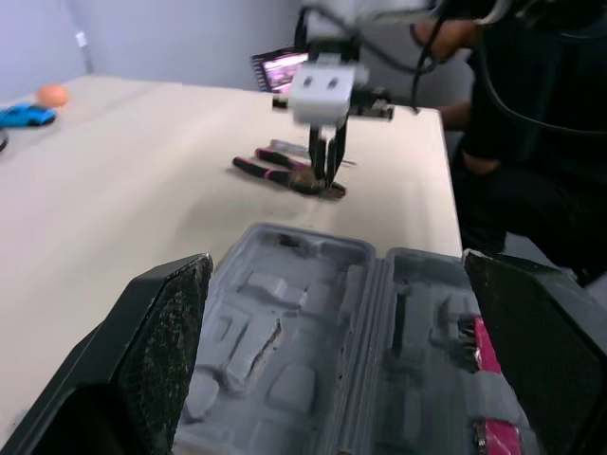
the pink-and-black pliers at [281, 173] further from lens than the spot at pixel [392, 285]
yes
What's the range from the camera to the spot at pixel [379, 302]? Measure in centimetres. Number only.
27.1
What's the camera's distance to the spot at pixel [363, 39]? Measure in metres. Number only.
0.286
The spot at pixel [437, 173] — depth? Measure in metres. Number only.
0.474
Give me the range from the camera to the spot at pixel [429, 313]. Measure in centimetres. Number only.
26.8
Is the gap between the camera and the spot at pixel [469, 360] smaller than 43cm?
yes
